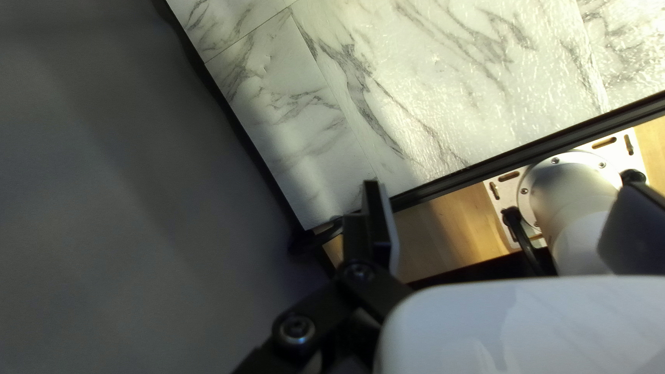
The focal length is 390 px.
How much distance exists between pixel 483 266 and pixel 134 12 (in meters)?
0.635

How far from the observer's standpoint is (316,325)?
96 millimetres

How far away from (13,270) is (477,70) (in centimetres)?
53.2

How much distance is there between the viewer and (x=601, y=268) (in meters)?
0.332

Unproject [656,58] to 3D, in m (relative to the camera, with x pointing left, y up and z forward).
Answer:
(-0.372, 0.148, 0.464)

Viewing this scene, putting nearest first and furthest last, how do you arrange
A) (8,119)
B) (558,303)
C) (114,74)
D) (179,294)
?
(558,303)
(8,119)
(179,294)
(114,74)

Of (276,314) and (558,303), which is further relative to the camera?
(276,314)

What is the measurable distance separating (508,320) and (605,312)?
1.9 cm

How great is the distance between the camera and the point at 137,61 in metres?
0.523

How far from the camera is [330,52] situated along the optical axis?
550 mm

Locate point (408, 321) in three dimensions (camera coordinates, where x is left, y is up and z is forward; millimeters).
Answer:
(-14, -26, 75)

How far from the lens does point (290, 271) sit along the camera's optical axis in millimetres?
648

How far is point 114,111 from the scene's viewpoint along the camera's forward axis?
0.462 m

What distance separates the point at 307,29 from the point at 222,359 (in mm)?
436

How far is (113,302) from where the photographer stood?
14.82 inches

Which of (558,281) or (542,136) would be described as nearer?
(558,281)

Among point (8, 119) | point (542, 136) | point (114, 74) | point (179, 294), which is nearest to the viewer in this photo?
point (8, 119)

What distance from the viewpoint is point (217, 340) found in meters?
0.466

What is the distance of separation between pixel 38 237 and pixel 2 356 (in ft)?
0.320

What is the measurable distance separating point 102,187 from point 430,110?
1.349 feet

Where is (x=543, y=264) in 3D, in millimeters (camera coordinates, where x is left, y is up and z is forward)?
(-304, -112, 570)

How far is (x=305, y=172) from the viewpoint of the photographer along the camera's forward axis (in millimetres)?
632

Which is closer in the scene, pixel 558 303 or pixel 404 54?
pixel 558 303
